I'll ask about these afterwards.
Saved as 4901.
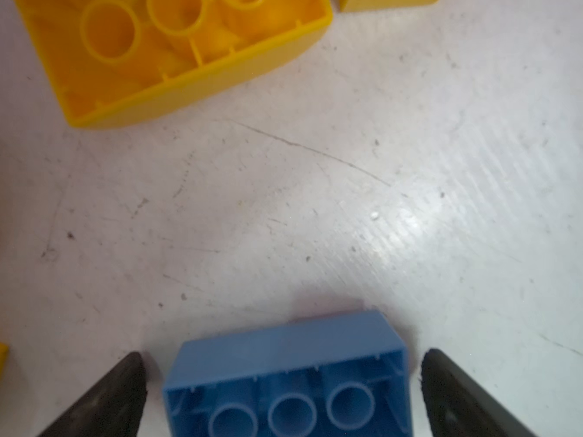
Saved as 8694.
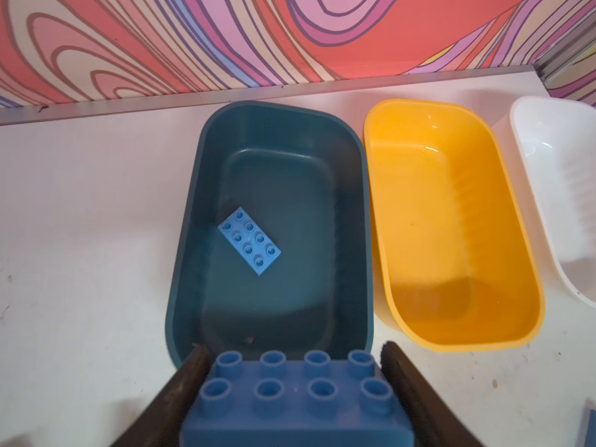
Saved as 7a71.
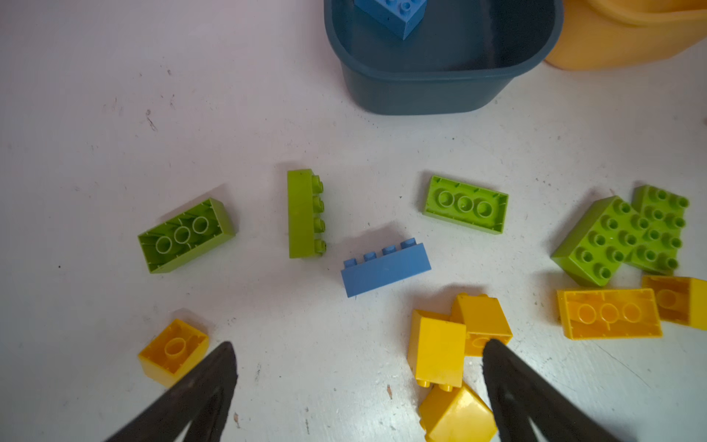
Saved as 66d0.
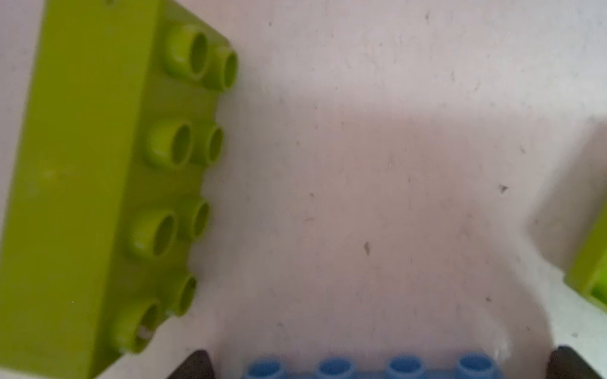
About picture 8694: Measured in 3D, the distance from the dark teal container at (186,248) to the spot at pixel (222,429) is 15.6 centimetres.
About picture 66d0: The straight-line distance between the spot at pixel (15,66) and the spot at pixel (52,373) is 7.0 centimetres.
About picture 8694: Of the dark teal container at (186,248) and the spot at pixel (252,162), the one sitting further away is the spot at pixel (252,162).
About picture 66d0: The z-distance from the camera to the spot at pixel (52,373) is 8.0 centimetres.
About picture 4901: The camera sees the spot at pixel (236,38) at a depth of 7.2 centimetres.
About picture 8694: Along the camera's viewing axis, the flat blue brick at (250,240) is 25.2 centimetres out.
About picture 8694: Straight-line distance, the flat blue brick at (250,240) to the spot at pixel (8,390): 23.5 centimetres.
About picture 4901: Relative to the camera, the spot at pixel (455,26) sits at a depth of 8.9 centimetres.
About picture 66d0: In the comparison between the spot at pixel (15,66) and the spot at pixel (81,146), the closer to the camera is the spot at pixel (81,146).
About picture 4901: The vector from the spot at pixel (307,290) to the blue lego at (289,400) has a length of 3.0 centimetres.
